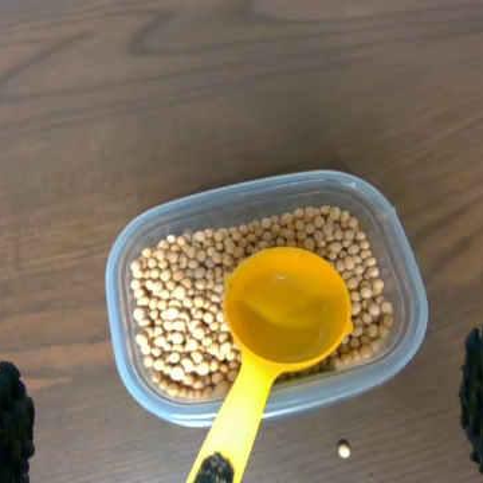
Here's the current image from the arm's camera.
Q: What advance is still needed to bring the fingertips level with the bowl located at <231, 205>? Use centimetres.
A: ~16.1cm
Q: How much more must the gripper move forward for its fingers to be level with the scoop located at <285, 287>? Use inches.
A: ~5.2in
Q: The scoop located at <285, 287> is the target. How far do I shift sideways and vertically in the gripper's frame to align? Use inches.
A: right: 1.2in, down: 2.0in
